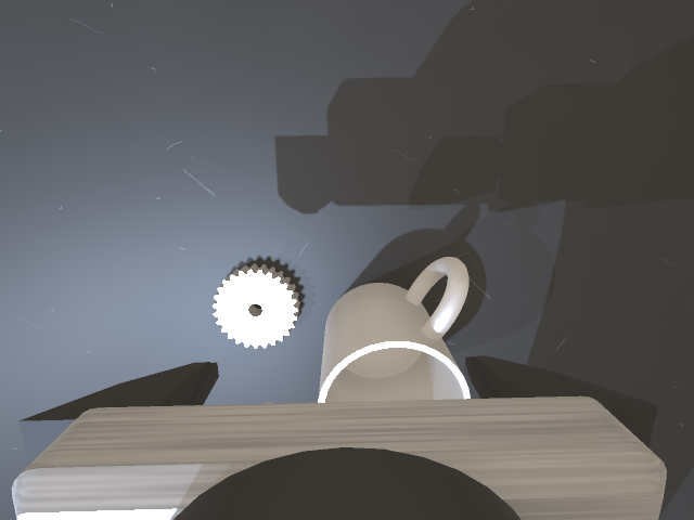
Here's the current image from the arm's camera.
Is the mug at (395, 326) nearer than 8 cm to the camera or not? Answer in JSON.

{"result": false}

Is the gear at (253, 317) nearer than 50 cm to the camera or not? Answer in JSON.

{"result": true}

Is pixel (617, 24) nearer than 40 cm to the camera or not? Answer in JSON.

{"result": true}

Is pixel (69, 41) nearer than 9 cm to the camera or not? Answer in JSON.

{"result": false}

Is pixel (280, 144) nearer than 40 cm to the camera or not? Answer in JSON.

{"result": true}

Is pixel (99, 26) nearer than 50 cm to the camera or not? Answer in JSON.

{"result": true}

